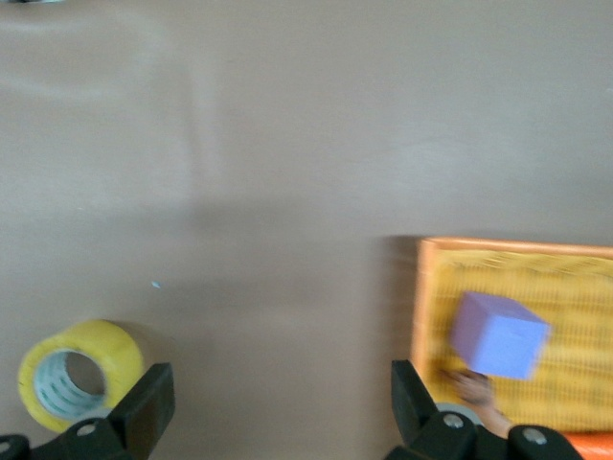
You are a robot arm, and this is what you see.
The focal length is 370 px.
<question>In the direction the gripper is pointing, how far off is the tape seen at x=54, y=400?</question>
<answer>22.7 cm</answer>
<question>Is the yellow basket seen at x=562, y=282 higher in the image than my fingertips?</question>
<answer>yes</answer>
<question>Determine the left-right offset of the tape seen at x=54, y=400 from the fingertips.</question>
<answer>left by 26.8 cm</answer>
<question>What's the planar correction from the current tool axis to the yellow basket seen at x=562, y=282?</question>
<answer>right by 29.5 cm, then down by 2.5 cm</answer>
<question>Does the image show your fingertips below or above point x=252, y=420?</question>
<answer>above</answer>
